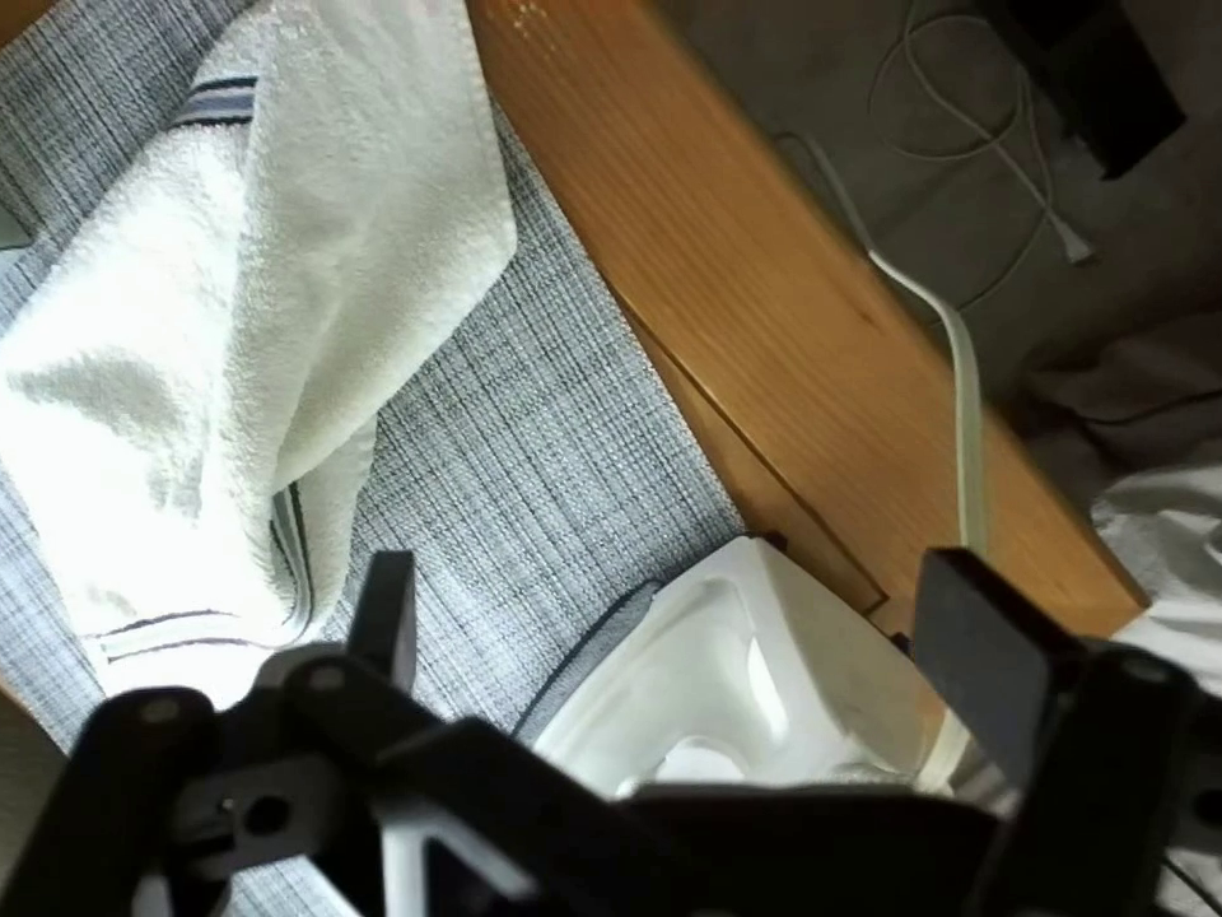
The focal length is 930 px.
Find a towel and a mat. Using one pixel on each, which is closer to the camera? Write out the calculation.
Towel: pixel (251, 330), depth ≈ 33.2 cm
Mat: pixel (550, 419), depth ≈ 39.9 cm
Depths: 33.2 < 39.9
Closer: towel
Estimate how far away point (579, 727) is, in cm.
39.4
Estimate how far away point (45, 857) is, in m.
0.085
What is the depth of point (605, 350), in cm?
39.0
